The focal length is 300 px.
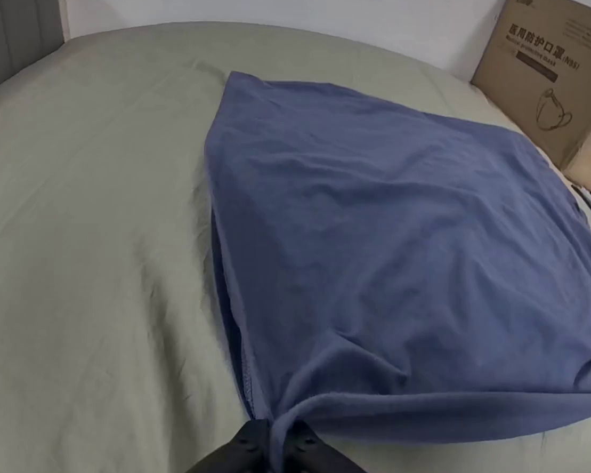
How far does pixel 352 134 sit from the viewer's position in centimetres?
35.1

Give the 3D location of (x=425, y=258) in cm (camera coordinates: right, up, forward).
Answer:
(10.2, -1.5, 22.4)

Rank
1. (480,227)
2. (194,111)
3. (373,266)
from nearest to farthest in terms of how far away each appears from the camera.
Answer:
(373,266)
(480,227)
(194,111)

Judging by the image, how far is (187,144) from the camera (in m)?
0.290

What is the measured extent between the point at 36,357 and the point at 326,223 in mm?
225

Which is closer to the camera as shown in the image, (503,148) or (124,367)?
(124,367)

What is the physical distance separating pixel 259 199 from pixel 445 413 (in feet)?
0.661

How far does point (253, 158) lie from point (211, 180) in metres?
0.049

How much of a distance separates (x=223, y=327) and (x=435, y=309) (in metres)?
0.145

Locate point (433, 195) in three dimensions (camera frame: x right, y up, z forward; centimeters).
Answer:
(13.7, 4.4, 28.5)

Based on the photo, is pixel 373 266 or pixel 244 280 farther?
pixel 373 266

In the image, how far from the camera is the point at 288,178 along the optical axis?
26.4 centimetres

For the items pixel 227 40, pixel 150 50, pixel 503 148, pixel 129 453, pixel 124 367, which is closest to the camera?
pixel 129 453

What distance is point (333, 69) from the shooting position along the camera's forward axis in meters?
0.557

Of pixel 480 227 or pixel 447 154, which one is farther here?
pixel 447 154

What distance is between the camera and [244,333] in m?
0.163

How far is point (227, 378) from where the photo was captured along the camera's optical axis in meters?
0.152

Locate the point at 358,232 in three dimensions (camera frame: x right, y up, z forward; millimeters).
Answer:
(48, 4, 228)

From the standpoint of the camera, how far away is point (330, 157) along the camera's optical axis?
0.296 meters

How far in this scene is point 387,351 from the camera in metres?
0.167

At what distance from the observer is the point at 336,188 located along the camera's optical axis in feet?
0.865

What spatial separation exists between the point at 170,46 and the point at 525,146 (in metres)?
0.762

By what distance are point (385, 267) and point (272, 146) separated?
6.52 inches
